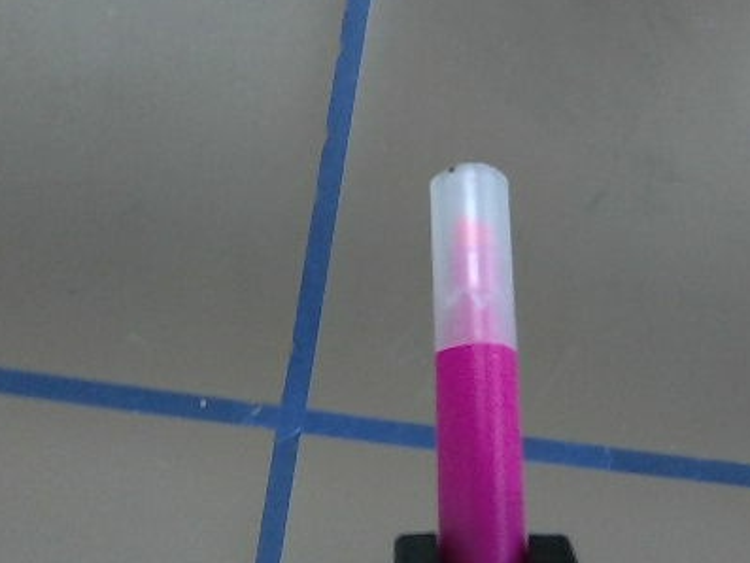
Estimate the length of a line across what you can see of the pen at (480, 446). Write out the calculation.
Actual span ≈ 1.5 cm
Opposite edges: (438, 448), (521, 445)
Span in pixels = √((521 - 438)² + (448 - 445)²) = 83 px
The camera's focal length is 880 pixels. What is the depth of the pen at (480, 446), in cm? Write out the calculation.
Depth = focal length × actual span / span in pixels = 880 × 1.5 / 83 = 15.9 cm
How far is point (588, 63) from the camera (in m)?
0.382
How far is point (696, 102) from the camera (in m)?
0.390
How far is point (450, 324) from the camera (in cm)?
16.3
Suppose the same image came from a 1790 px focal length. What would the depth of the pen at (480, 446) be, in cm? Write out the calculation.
Depth = focal length × actual span / span in pixels = 1790 × 1.5 / 83 = 32.3 cm
